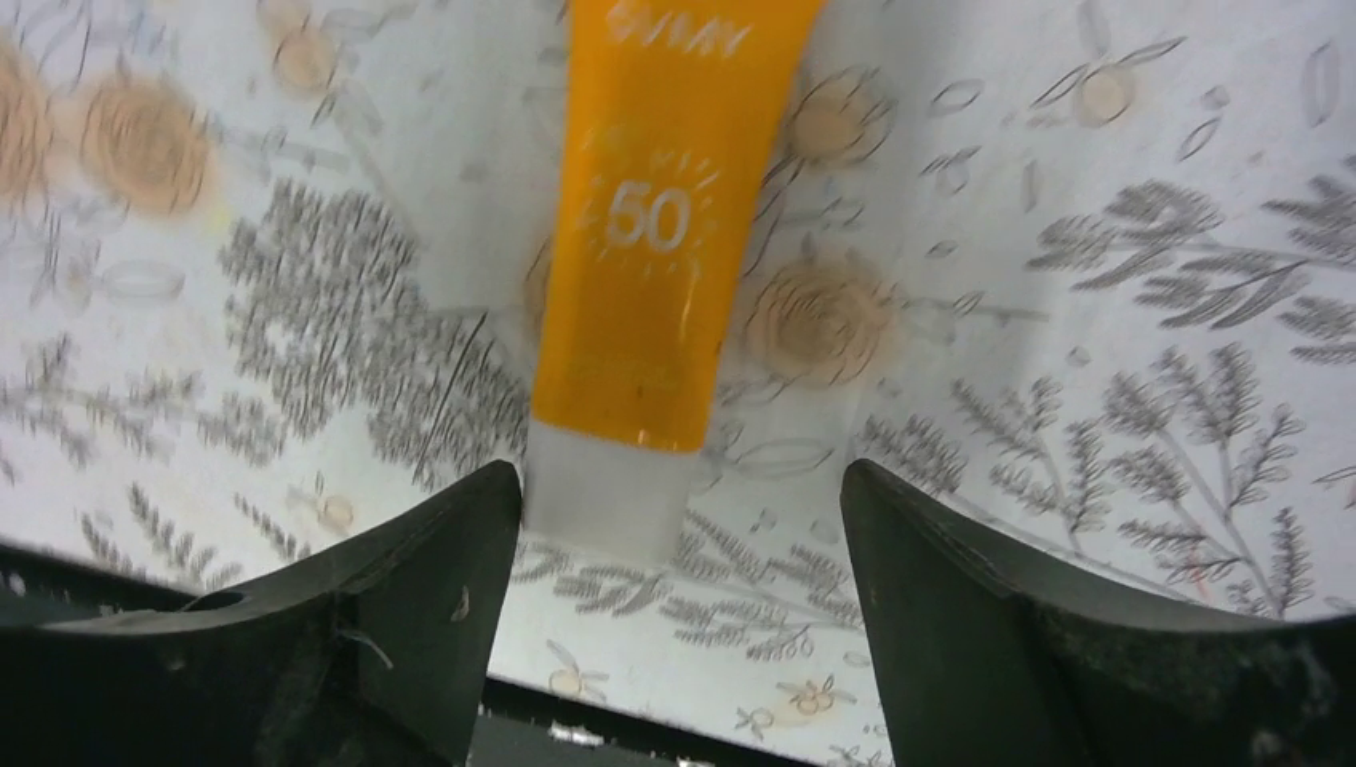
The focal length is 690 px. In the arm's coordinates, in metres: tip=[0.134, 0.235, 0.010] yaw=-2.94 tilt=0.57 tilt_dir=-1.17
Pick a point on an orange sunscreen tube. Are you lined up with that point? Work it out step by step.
Orange sunscreen tube: at (680, 63)
Spot straight below the gripper: (681, 474)
Error right in the picture ≈ 0.003 m
Error up in the picture ≈ 0.080 m
Picture right, in the arm's axes = (cos(yaw), sin(yaw)) = (cos(-2.94), sin(-2.94)) = (-0.980, -0.200)
Picture up, in the arm's axes = (-sin(yaw), cos(yaw)) = (0.200, -0.980)
Move = error right · picture right + error up · picture up = 0.003 · (-0.980, -0.200) + 0.080 · (0.200, -0.980) = (0.013, -0.079) m
Target = tip + move = (0.134, 0.235) + (0.013, -0.079) = (0.147, 0.156) m
Distance to move = √(0.013² + (-0.079)²) = 0.080 m
Lined up (within 0.02 m)? 0.080 ≥ 0.02, so no
